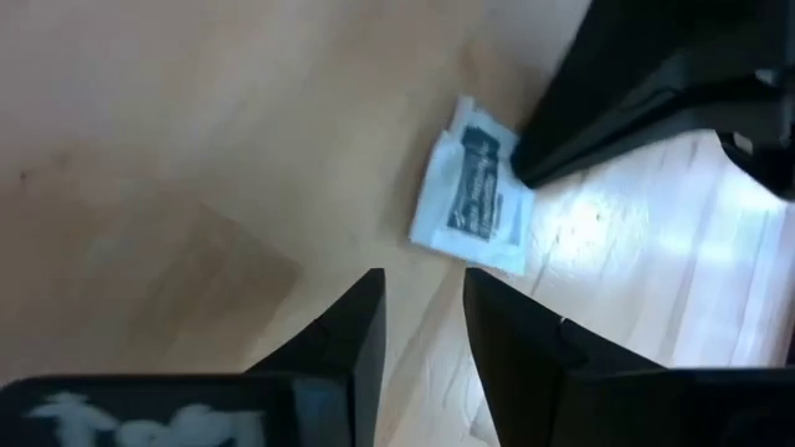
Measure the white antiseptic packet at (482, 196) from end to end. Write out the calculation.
Real span ≈ 4.9 cm
Opposite edges: (465, 258), (502, 126)
Apparent span = √((502 − 465)² + (258 − 126)²) = 137 px
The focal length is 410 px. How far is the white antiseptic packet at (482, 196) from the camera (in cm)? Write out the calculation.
Distance = focal length × real span ÷ apparent span = 410 × 4.9 ÷ 137 = 14.7 cm
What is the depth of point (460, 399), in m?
0.14
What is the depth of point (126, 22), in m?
0.08
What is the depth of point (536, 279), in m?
0.16
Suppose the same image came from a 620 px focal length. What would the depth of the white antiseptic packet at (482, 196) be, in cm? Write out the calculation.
Distance = focal length × real span ÷ apparent span = 620 × 4.9 ÷ 137 = 22.2 cm
